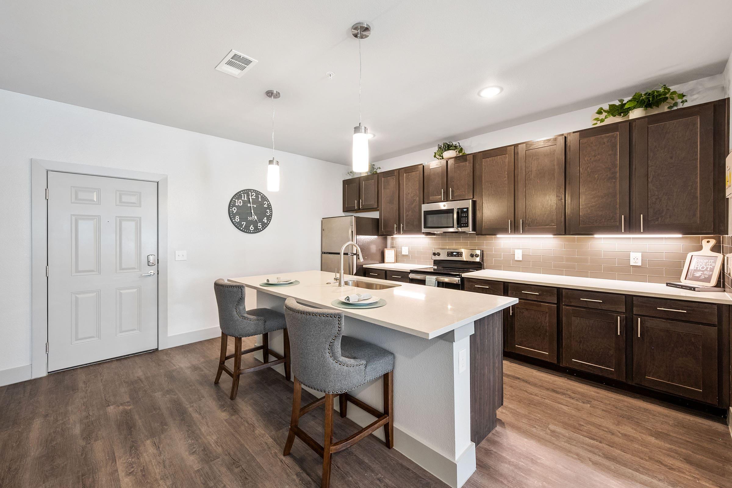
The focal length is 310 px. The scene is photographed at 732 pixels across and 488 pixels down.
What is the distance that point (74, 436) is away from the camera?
201 cm

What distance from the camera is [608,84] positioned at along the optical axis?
2.63 m

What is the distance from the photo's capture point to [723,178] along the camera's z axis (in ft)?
7.51

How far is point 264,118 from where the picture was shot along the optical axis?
334cm

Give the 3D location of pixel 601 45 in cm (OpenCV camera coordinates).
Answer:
(160, -134, 209)

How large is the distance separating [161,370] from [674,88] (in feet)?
17.4

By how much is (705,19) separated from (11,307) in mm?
5649

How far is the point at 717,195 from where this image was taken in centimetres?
230

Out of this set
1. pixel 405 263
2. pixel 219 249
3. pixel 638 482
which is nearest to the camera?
pixel 638 482

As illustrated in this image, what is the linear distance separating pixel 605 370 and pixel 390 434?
2011 mm

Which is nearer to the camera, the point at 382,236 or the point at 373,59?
the point at 373,59

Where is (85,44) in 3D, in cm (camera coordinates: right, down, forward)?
(-189, -134, 208)

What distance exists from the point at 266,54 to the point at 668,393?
388cm

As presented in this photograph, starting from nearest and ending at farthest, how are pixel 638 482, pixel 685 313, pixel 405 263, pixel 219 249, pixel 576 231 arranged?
1. pixel 638 482
2. pixel 685 313
3. pixel 576 231
4. pixel 219 249
5. pixel 405 263

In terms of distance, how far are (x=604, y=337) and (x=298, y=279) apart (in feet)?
8.84

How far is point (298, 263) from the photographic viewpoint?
190 inches

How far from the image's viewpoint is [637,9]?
1.76 meters

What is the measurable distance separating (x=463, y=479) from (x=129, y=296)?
11.9ft

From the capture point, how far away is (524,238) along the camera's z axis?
11.7ft

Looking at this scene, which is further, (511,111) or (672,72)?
(511,111)

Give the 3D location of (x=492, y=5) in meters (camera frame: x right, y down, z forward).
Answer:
(0.71, -1.35, 1.75)

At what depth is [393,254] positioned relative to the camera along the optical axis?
4965 millimetres

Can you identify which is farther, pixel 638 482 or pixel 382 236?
pixel 382 236
